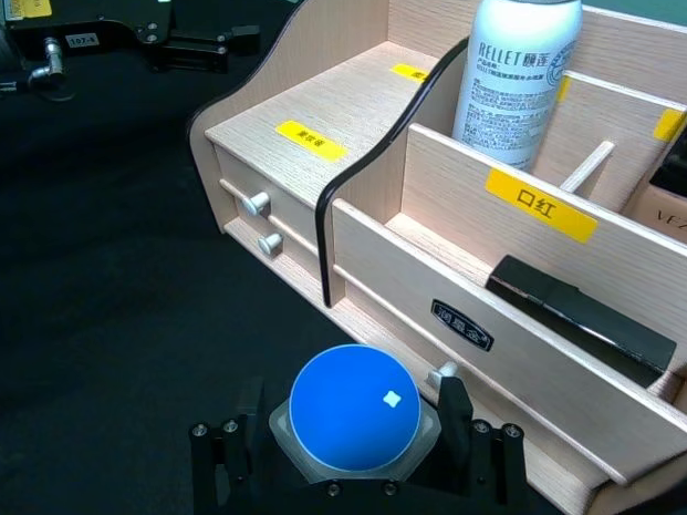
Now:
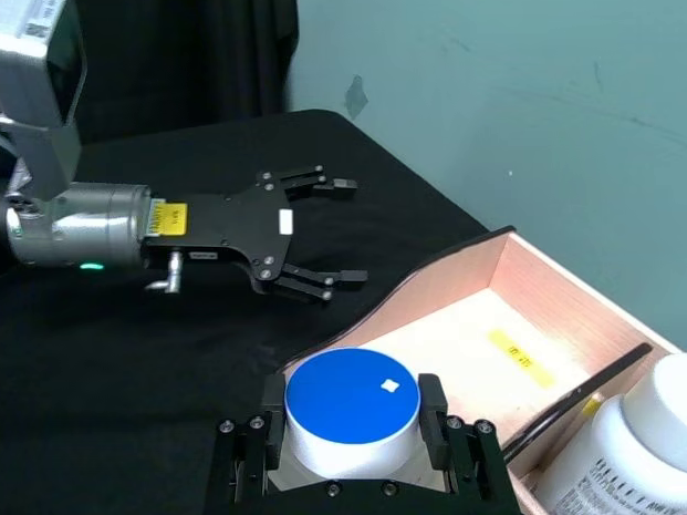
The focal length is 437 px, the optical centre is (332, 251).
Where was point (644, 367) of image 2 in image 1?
hidden
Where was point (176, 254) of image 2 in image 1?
[50, 40]
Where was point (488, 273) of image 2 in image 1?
[382, 18]
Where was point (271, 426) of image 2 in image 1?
on the gripper
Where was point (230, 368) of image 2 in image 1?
[158, 190]
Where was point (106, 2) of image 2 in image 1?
out of view
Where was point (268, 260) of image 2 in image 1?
[151, 26]
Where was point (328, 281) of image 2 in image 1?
[219, 39]
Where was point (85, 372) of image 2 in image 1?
[6, 227]
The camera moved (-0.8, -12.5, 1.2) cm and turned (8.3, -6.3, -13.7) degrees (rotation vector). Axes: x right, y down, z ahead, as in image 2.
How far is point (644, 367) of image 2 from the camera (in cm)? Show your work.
In image 1: hidden, so can't triangulate
Estimated depth ≈ 24.7 cm
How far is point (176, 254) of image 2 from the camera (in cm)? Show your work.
In image 1: (50, 40)
Lens distortion: small
With the camera's turn undone = (50, 40) rotated by (-8.3, 6.3, 13.7) degrees = (171, 74)
Disparity in y = 74 − 254 = -180 px
Pixels from centre = 74 − 251 = -177 px
Depth = (focal length × move down − pixels from centre × move ahead) / disparity = (437 × (-12.5) − (-177) × 1.2) / (-180) = (-5462.5 − (-212.4)) / (-180) = -5250.1 / (-180) = 29.2 cm
